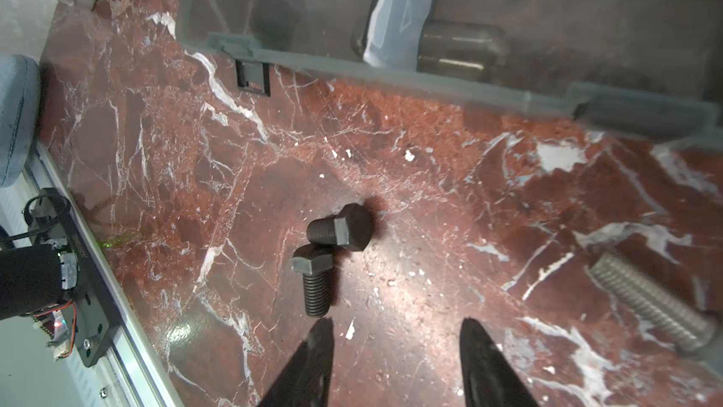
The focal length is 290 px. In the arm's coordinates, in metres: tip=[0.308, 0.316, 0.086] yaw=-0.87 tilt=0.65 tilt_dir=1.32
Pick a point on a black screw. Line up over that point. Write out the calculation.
Black screw: pixel (345, 230)
Going straight down, the gripper lands at: (444, 268)
Offset right in the picture ≈ -0.049 m
Offset up in the picture ≈ 0.021 m
Picture right, in the arm's axes = (cos(yaw), sin(yaw)) = (cos(-0.87), sin(-0.87)) = (0.645, -0.764)
Picture up, in the arm's axes = (-sin(yaw), cos(yaw)) = (0.764, 0.645)
Move = offset right × picture right + offset up × picture up = -0.049 × (0.645, -0.764) + 0.021 × (0.764, 0.645) = (-0.016, 0.051) m
Goal = tip + move = (0.308, 0.316) + (-0.016, 0.051) = (0.292, 0.367) m
Length of the move = √((-0.016)² + 0.051²) = 0.053 m
Lined up to begin with (within 0.02 m)? 0.053 ≥ 0.02, so no
